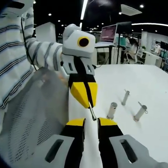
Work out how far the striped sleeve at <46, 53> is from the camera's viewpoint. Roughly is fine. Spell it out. two hundred thirty-nine millimetres
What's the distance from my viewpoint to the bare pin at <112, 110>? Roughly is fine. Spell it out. one hundred eighty-four millimetres
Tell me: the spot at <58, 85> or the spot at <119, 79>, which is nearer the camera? the spot at <58, 85>
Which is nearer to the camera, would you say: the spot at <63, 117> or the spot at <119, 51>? the spot at <63, 117>
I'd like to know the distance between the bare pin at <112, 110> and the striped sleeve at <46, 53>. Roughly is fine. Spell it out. two hundred ninety-eight millimetres
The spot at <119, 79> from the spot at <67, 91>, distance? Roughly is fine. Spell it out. three hundred eight millimetres
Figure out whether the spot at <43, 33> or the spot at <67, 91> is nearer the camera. the spot at <67, 91>
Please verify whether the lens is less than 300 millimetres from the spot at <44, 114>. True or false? true
